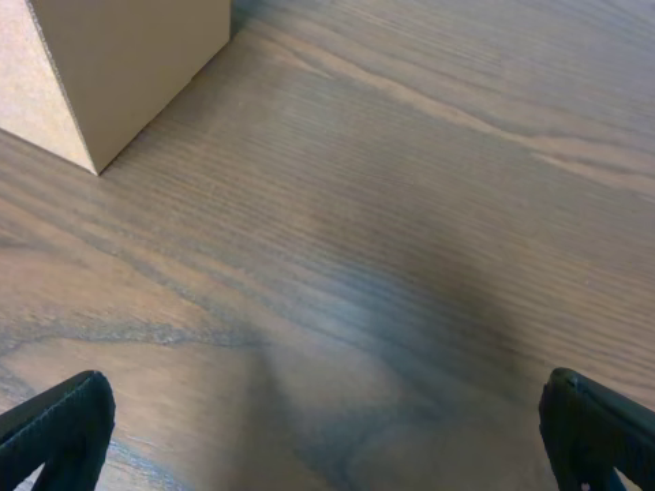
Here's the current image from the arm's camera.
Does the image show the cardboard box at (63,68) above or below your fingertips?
In the image, the cardboard box at (63,68) is above the fingertips.
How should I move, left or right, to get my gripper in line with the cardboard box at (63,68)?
Pretty sure it's left.
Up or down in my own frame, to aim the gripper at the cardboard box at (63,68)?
The gripper should go up.
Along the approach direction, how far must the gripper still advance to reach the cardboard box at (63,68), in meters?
The cardboard box at (63,68): 0.113 m.
